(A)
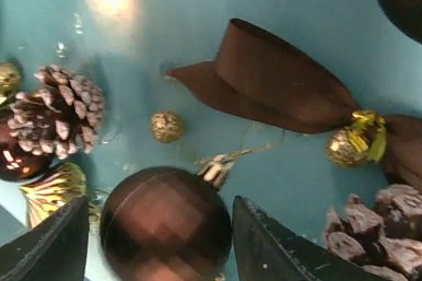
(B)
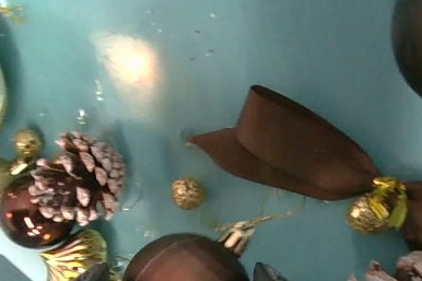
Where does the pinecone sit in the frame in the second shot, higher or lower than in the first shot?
lower
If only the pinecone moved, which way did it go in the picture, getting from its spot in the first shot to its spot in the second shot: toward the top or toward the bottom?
toward the bottom
